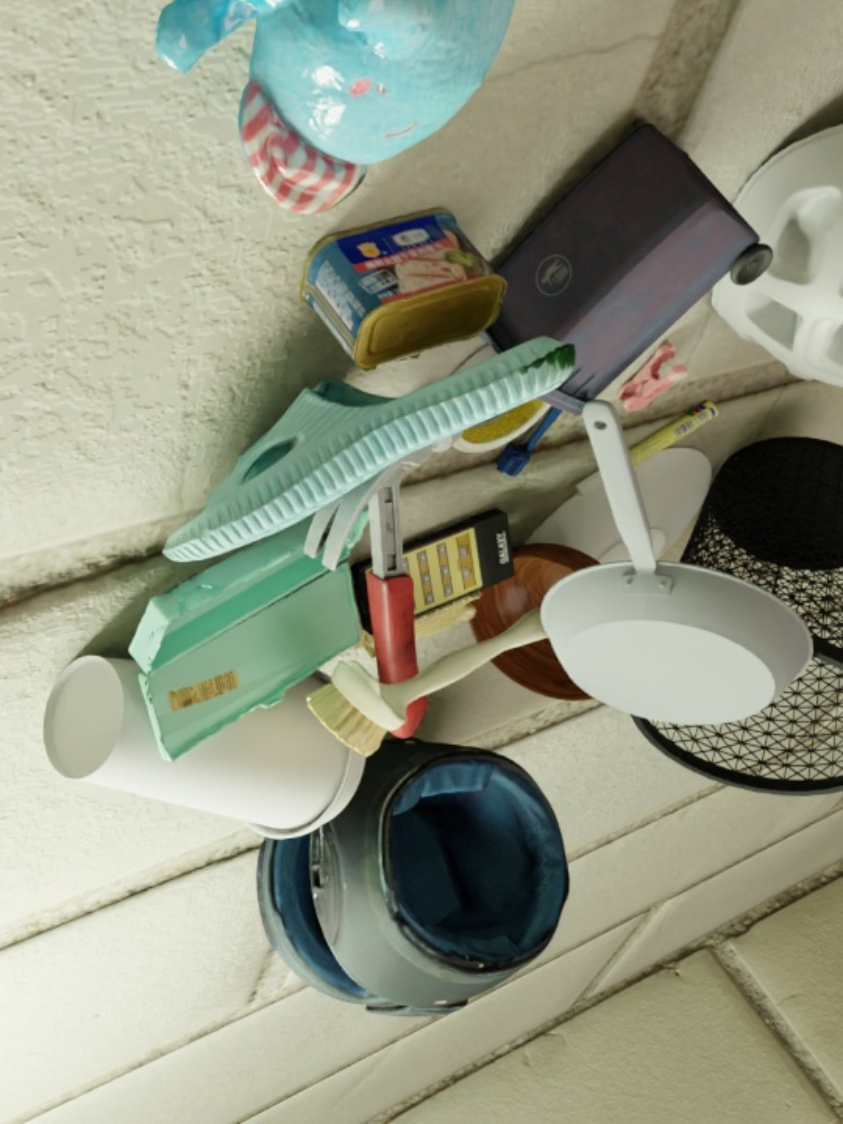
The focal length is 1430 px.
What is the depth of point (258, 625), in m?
0.92
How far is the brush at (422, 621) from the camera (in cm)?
112.9
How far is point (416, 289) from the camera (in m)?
0.77
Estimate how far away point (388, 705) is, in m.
1.01
